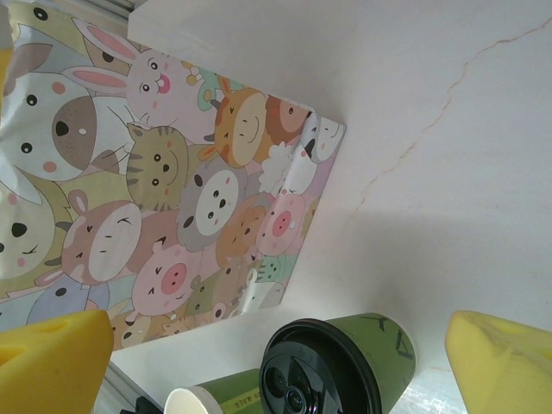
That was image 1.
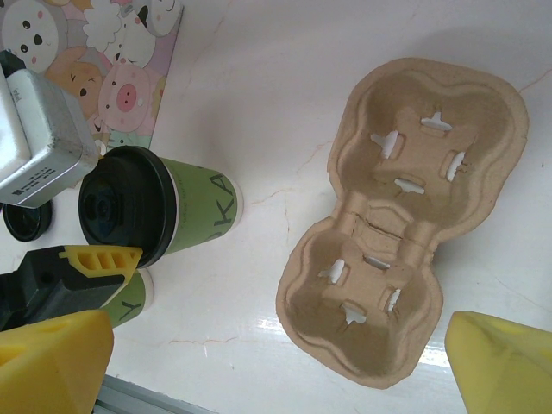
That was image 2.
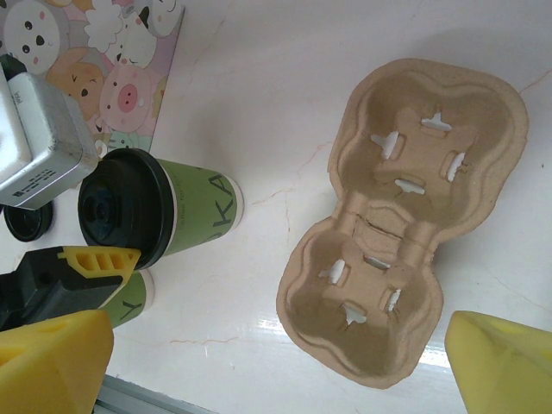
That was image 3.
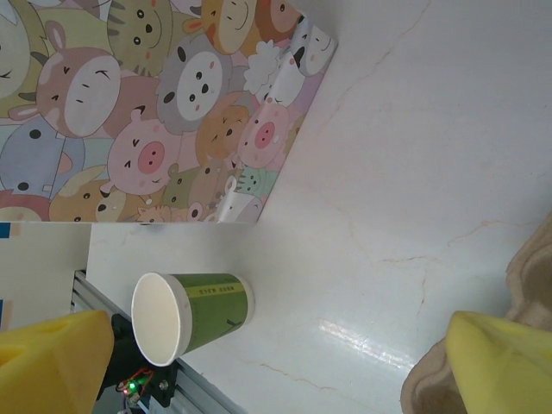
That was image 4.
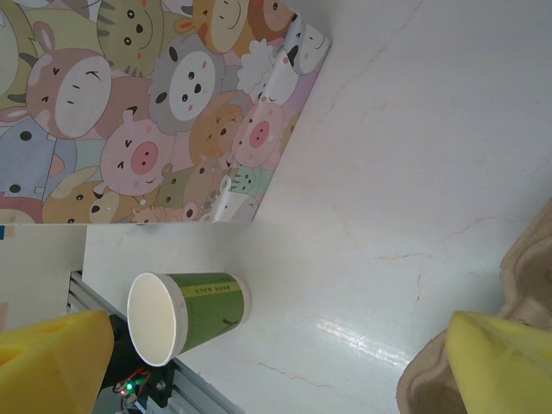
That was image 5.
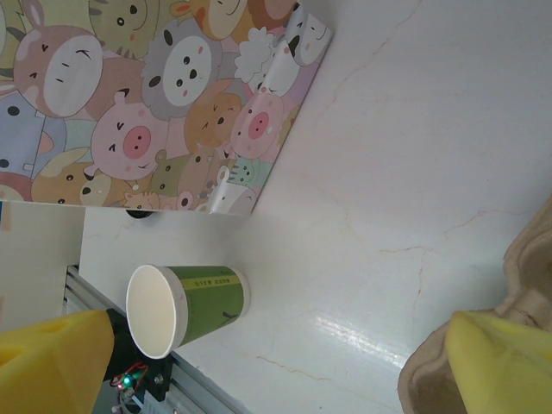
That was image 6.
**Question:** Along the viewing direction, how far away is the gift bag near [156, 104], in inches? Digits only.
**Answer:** 9.5

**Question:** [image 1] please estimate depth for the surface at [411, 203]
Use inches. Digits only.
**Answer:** 11.4

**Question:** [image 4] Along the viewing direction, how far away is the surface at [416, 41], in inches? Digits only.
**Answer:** 11.1

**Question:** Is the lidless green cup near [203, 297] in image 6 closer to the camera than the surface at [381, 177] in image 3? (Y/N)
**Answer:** N.

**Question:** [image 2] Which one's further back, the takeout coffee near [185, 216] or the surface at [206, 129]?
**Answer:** surface at [206, 129]

